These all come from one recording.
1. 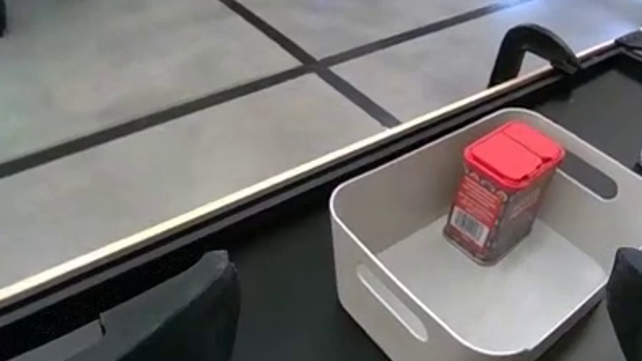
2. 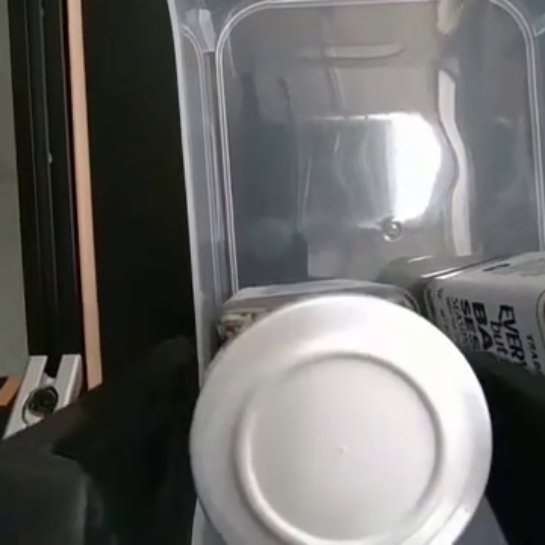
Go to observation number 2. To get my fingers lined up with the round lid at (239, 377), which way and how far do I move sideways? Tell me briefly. About 1.5 centimetres left.
